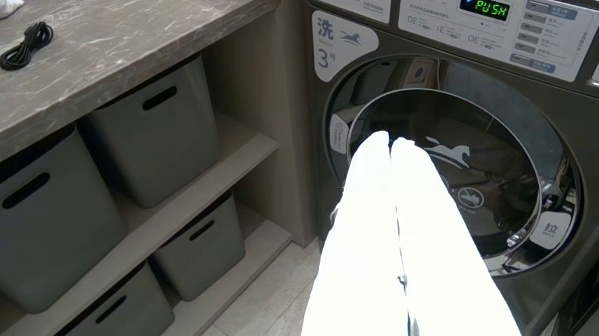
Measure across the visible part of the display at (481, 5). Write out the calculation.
Real span ≈ 6.7 cm
Opposite edges: (461, 0), (507, 13)
Span in the image = √((507 − 461)² + (13 − 0)²) = 48 px
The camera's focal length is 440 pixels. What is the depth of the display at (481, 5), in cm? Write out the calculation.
Depth = focal length × real span / span in the image = 440 × 6.7 / 48 = 61.4 cm
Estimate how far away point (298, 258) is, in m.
1.41
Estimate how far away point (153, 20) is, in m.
0.73
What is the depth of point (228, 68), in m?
1.08
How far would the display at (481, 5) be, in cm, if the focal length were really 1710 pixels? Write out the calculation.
Depth = focal length × real span / span in the image = 1710 × 6.7 / 48 = 238.7 cm
